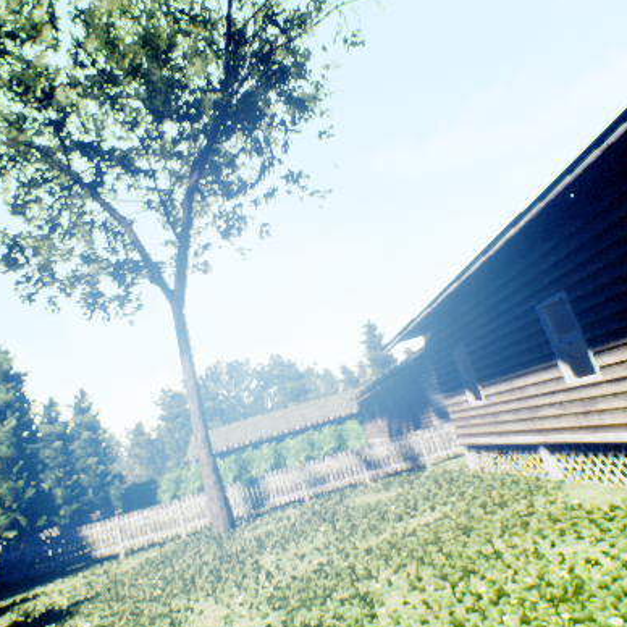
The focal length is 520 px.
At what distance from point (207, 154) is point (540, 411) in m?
15.3

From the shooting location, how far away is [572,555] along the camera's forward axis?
660cm

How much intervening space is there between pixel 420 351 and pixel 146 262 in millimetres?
13352

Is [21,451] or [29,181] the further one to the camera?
[21,451]

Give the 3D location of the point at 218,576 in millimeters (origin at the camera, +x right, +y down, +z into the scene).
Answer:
(-2037, 5575, 10664)

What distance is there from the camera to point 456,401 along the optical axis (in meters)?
15.8

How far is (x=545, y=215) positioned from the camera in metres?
8.03

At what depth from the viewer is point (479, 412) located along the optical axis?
14.3m

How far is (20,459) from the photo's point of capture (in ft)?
102

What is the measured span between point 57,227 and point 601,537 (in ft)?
55.9

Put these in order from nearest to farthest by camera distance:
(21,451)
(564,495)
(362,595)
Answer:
(362,595), (564,495), (21,451)

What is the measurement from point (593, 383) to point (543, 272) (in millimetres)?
2084

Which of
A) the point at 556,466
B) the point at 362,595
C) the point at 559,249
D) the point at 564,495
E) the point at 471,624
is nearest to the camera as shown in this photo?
the point at 471,624

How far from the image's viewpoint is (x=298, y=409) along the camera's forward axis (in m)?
52.7

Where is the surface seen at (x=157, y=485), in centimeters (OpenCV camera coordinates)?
(-1371, 1504, 4354)

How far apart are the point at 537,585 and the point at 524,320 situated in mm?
5951

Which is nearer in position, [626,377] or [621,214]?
[621,214]

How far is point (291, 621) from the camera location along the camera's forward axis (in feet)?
22.3

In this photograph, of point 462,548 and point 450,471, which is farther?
point 450,471

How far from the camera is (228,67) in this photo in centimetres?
1871

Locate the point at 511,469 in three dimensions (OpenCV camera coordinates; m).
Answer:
(5.30, 4.27, 14.53)

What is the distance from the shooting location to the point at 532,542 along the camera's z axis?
292 inches

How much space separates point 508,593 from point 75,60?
17.2m
